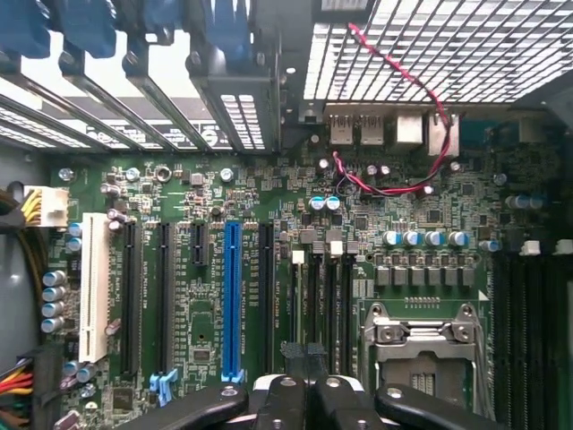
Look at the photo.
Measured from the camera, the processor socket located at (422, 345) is 20.9 cm away.
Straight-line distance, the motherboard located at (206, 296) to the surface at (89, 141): 11.2 cm.
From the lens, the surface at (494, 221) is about 22.0 cm away.
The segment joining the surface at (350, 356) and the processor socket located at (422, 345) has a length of 4.3 cm.
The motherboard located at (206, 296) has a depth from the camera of 21.7 cm.
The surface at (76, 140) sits 19.4 cm from the camera.
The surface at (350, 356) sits 21.3 cm from the camera.
